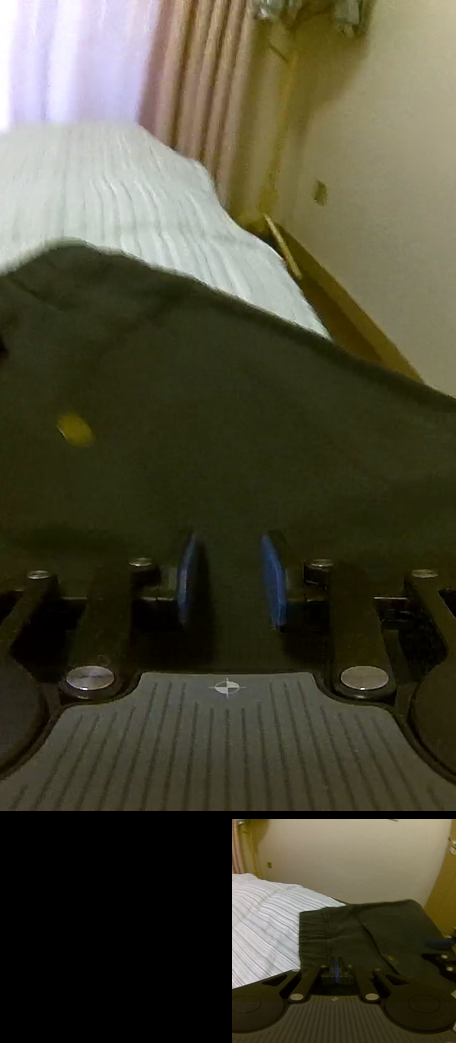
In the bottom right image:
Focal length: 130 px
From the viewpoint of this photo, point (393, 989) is 65 millimetres away.
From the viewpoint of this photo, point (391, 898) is 1101 millimetres away.
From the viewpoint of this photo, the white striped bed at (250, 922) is 300 millimetres away.
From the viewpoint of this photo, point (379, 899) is 1149 millimetres away.
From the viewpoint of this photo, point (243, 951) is 235 millimetres away.
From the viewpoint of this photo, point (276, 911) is 341 millimetres away.
